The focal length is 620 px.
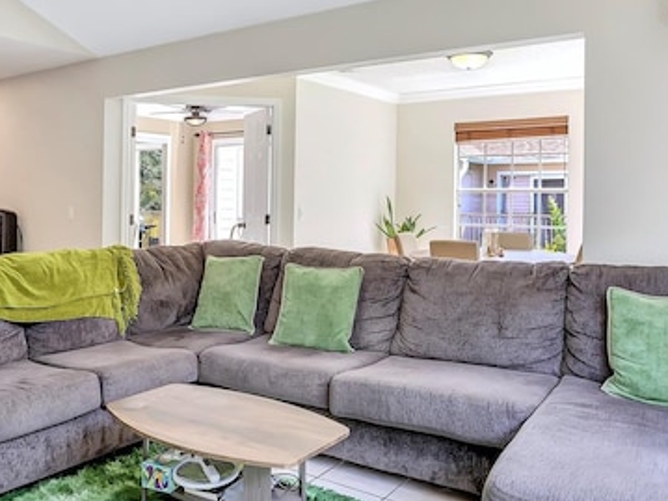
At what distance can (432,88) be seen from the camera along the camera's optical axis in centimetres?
689

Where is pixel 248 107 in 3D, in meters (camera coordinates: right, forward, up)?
(-0.80, 5.68, 1.34)

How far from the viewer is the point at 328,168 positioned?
6.17m

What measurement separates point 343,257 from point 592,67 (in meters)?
1.64

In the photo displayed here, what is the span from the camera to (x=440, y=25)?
3.49 m

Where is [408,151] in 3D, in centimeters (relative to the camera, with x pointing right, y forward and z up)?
(88, 734, 118)

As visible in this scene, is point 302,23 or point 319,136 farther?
point 319,136

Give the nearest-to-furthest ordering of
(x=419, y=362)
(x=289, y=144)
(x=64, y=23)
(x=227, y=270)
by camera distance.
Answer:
(x=419, y=362) < (x=227, y=270) < (x=64, y=23) < (x=289, y=144)

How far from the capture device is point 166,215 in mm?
8838

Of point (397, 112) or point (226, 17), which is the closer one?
point (226, 17)

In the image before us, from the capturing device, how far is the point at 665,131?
2.96 m

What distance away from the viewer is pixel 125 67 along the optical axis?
4.95m

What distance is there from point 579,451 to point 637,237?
1.54 meters

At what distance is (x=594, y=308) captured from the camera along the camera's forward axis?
280 centimetres

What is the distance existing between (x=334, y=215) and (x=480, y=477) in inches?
160

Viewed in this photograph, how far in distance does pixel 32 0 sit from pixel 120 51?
745mm

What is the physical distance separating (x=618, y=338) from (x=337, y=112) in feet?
13.9

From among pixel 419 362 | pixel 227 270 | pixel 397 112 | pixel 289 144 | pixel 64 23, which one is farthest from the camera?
pixel 397 112

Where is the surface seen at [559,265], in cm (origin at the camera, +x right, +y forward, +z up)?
(109, 303, -7)

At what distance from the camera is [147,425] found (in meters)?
2.17

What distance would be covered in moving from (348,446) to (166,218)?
668 centimetres

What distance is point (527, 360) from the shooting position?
113 inches

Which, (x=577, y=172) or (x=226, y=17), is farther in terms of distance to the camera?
(x=577, y=172)
